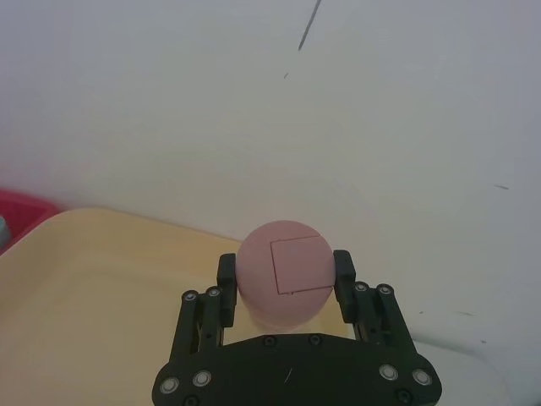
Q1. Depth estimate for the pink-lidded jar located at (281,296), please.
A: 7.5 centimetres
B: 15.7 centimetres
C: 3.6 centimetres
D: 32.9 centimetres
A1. B

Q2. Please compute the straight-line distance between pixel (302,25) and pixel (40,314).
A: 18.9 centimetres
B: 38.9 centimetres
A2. B

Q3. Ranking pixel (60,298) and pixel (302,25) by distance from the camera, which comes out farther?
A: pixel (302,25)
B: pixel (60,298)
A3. B

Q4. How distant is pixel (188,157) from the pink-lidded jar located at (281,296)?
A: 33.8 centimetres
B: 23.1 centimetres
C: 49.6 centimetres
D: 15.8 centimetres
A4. B

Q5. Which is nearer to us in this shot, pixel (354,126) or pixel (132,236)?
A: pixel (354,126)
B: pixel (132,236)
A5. A

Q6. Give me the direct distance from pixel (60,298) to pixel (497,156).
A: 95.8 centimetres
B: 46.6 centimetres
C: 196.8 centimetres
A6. B

